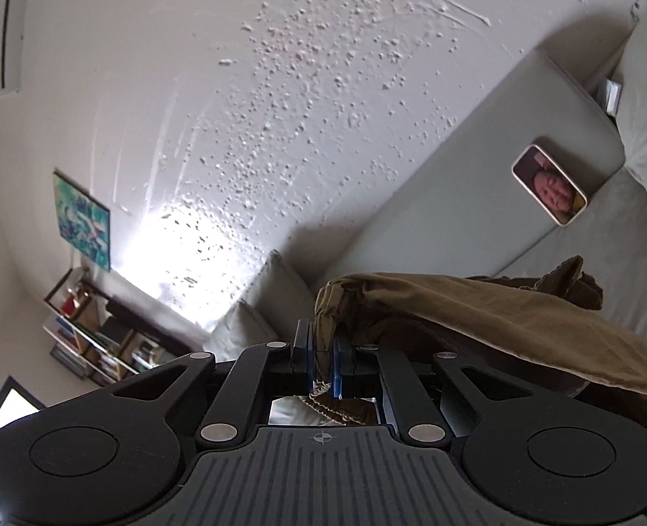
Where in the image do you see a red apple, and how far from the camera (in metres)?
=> I don't see a red apple.
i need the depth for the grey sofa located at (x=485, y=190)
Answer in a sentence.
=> The grey sofa located at (x=485, y=190) sits about 0.648 m away.
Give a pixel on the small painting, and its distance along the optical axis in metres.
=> (x=82, y=220), 1.405 m
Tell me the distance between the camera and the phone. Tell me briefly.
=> Approximately 0.546 m.
